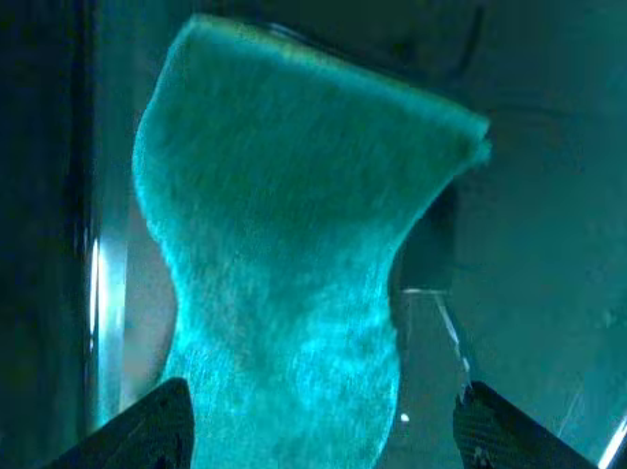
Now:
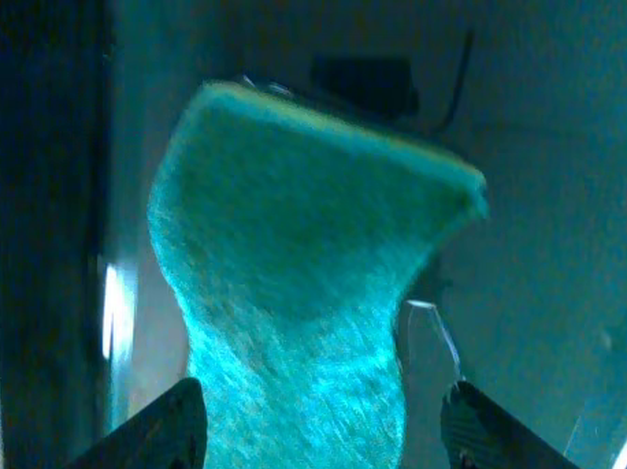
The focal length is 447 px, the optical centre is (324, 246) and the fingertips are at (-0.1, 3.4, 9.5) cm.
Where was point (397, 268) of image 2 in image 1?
[395, 221]
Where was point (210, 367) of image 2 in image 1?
[197, 323]
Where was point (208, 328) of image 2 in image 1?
[196, 285]
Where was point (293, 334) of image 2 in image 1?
[283, 289]
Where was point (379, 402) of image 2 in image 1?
[373, 367]
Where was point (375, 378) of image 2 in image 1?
[369, 340]
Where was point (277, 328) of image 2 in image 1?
[266, 283]
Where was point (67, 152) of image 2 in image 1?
[44, 83]
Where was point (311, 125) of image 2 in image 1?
[303, 60]
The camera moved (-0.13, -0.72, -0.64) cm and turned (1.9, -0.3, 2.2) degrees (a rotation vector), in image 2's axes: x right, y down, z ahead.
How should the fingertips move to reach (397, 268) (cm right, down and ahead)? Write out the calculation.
In image 1: (395, 221)
Lens distortion: small
With the camera's turn undone = (395, 221) rotated by (-1.9, 0.3, -2.2) degrees = (397, 233)
Parallax in y = 233 − 268 = -35 px
Pixels from centre = 233 − 246 = -13 px
Depth = (focal length × move down − pixels from centre × move ahead) ÷ parallax = (447 × (-0.72) − (-13) × (-0.64)) ÷ (-35) = (-321.84 − 8.32) ÷ (-35) = -330.16 ÷ (-35) = 9.4 cm
Right of the camera = (x − centre x) × depth ÷ focal length = (397 − 324) × 9.4 ÷ 447 = 1.5 cm
Down from the camera = (y − centre y) × depth ÷ focal length = (268 − 246) × 9.4 ÷ 447 = 0.5 cm
Offset = (right, down, depth) − fingertips = (1.5, 0.5, 9.4) − (-0.1, 3.4, 9.5) = (1.6, -2.9, -0.1) cm
Between the fingers? no
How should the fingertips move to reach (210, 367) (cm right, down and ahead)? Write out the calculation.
In image 1: (197, 323)
Lens distortion: small
With the camera's turn undone = (197, 323) rotated by (-1.9, 0.3, -2.2) degrees = (202, 343)
Parallax in y = 343 − 367 = -24 px
Pixels from centre = 343 − 246 = 97 px
Depth = (focal length × move down − pixels from centre × move ahead) ÷ parallax = (447 × (-0.72) − 97 × (-0.64)) ÷ (-24) = (-321.84 − (-62.08)) ÷ (-24) = -259.76 ÷ (-24) = 10.8 cm
Right of the camera = (x − centre x) × depth ÷ focal length = (210 − 324) × 10.8 ÷ 447 = -2.8 cm
Down from the camera = (y − centre y) × depth ÷ focal length = (367 − 246) × 10.8 ÷ 447 = 2.9 cm
Offset = (right, down, depth) − fingertips = (-2.8, 2.9, 10.8) − (-0.1, 3.4, 9.5) = (-2.7, -0.5, 1.3) cm
Between the fingers? maybe
